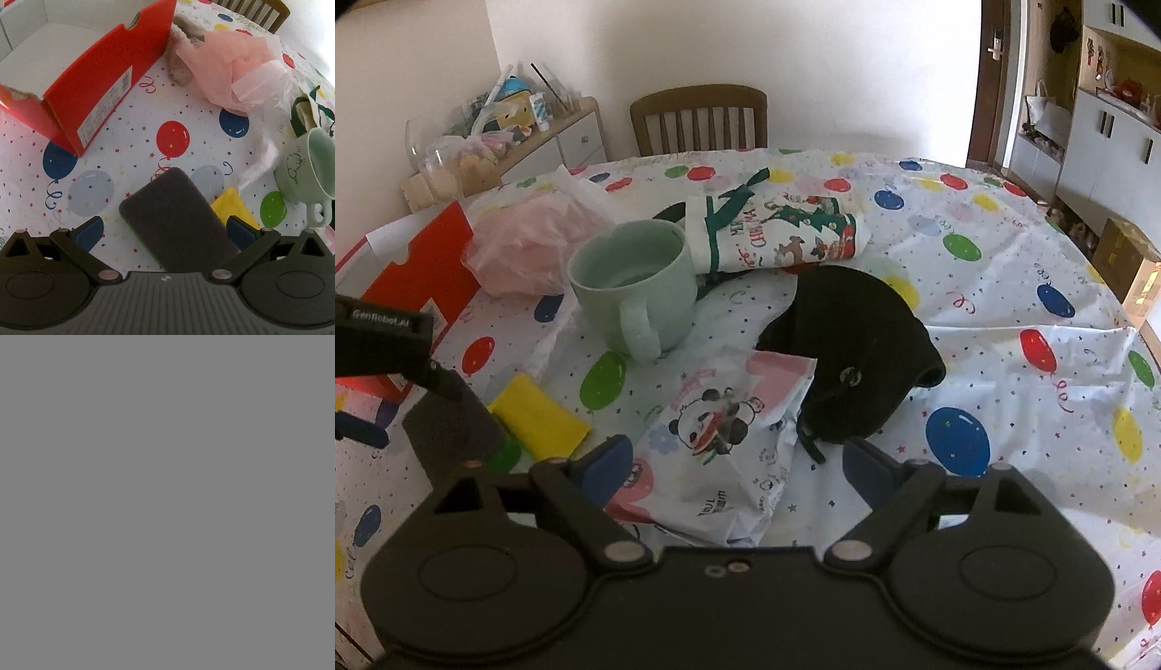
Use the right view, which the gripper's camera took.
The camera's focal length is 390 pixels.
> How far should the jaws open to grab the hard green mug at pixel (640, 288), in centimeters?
~7.8 cm
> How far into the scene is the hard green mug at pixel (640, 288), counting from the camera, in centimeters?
~21.5 cm
